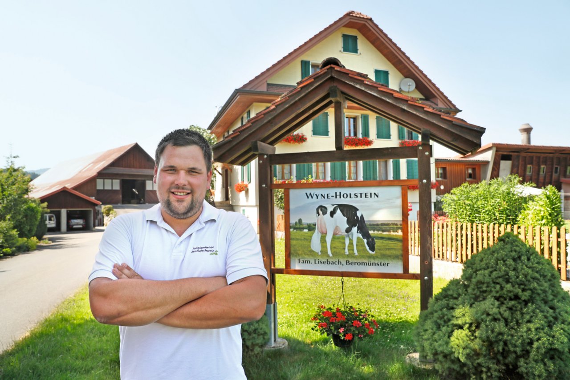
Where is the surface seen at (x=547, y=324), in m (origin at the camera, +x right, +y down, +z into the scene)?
(2.31, 1.18, 3.61)

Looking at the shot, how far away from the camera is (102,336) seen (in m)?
6.30

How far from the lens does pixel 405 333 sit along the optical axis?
6066 millimetres

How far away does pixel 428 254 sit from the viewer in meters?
4.61

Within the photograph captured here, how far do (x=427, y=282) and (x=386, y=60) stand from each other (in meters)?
20.9

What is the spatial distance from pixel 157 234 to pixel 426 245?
337cm

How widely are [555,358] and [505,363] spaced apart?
0.40 metres

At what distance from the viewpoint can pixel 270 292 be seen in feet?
17.0

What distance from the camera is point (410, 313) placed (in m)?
7.39

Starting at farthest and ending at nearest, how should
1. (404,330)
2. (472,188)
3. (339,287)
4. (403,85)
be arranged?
(403,85) → (472,188) → (339,287) → (404,330)

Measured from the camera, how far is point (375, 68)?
23.0 m

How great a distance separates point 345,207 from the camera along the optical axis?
16.9 feet

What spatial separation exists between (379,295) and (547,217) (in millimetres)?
5042

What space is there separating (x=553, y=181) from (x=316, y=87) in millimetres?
39673

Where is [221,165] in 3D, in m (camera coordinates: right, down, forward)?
(-4.34, -1.66, 28.08)

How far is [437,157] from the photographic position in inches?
1383

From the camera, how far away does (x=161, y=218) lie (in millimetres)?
2213

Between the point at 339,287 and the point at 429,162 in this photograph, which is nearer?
the point at 429,162

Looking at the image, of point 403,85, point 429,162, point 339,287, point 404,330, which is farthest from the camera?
point 403,85

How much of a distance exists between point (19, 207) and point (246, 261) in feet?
77.7

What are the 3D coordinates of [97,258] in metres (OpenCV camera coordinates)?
(-0.99, 0.36, 2.16)

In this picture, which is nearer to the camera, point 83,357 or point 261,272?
point 261,272

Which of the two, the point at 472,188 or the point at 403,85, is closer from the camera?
the point at 472,188
